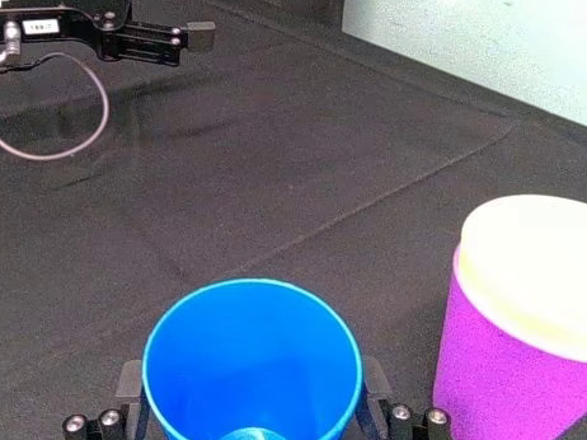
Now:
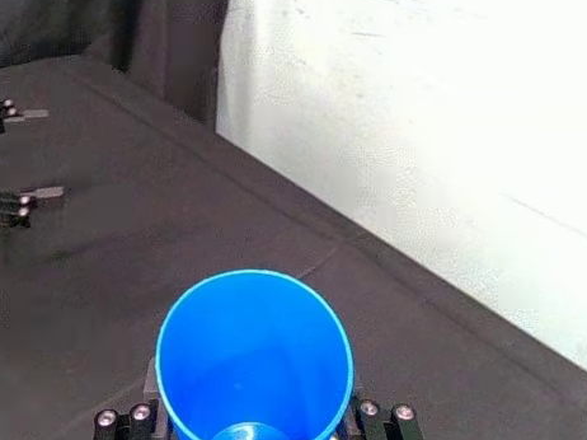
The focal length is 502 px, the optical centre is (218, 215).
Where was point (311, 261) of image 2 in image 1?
[485, 137]
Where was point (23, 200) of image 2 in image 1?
[174, 31]
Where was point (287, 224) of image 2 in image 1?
[448, 106]
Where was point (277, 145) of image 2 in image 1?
hidden
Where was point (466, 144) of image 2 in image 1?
out of view
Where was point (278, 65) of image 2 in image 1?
out of view
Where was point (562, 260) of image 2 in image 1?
out of view
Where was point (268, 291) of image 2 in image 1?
moved
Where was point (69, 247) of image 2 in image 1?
[207, 125]
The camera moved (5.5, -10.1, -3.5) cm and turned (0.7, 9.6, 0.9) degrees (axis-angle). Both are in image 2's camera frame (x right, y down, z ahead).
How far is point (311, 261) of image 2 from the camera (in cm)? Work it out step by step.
In image 1: (485, 137)
Lens distortion: small
With the camera's turn undone = (485, 137) rotated by (-0.7, -9.6, -0.9) degrees = (384, 145)
Shift in y = 145 − 261 = -116 px
Pixels from centre = 145 − 215 = -70 px
Depth = (focal length × move down − pixels from centre × move ahead) ÷ shift = (502 × (-10.1) − (-70) × (-3.5)) ÷ (-116) = (-5070.2 − 245) ÷ (-116) = -5315.2 ÷ (-116) = 45.8 cm
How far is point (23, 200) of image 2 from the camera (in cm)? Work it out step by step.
In image 1: (174, 31)
Lens distortion: small
With the camera's turn undone = (174, 31) rotated by (-0.7, -9.6, -0.9) degrees = (85, 34)
Shift in y = 34 − 200 = -166 px
Pixels from centre = 34 − 215 = -181 px
Depth = (focal length × move down − pixels from centre × move ahead) ÷ shift = (502 × (-10.1) − (-181) × (-3.5)) ÷ (-166) = (-5070.2 − 633.5) ÷ (-166) = -5703.7 ÷ (-166) = 34.4 cm
